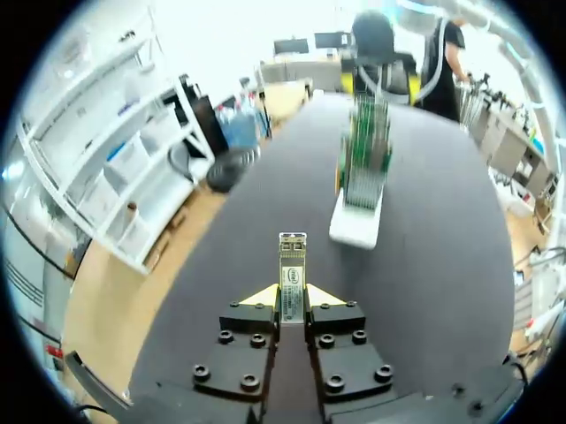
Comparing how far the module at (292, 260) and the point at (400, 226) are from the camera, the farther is the point at (400, 226).
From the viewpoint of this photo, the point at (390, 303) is 21.6 cm away.
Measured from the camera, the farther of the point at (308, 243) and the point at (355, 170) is the point at (308, 243).
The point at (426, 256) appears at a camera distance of 24.3 cm.
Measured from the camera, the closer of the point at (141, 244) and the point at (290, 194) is the point at (290, 194).
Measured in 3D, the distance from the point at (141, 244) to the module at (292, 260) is 148.5 cm.
